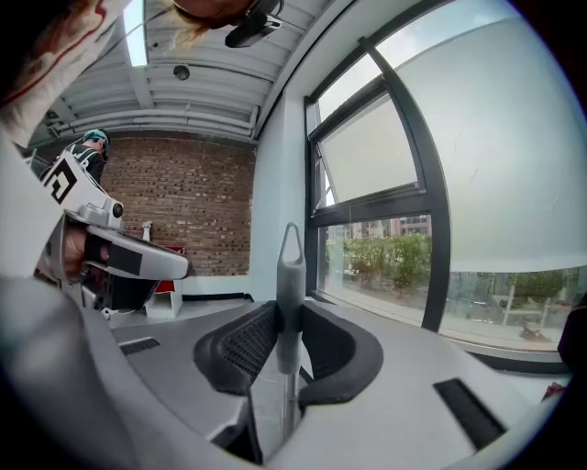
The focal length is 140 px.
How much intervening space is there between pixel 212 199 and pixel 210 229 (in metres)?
0.427

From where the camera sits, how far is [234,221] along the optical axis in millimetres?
1969

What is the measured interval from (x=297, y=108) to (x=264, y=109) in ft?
2.164

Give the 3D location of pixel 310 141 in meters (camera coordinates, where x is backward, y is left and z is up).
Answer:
(-1.222, -0.183, 0.875)

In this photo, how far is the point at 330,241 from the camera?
1.117 metres

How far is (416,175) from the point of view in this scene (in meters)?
0.510

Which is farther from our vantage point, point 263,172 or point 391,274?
point 263,172

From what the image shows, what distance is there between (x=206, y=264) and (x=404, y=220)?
2.184 meters

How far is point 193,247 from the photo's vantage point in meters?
1.668

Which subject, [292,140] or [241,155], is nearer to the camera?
[292,140]

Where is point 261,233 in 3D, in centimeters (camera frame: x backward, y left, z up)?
(-149.6, 33.0, -3.3)

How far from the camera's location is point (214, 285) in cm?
174.2

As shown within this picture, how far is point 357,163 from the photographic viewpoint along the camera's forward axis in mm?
868

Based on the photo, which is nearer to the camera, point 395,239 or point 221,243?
point 395,239

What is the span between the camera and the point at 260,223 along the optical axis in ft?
5.127

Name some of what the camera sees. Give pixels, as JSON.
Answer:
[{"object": "broom", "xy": [291, 275]}]

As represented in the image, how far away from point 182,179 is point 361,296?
2468 millimetres

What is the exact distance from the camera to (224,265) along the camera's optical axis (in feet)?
6.120
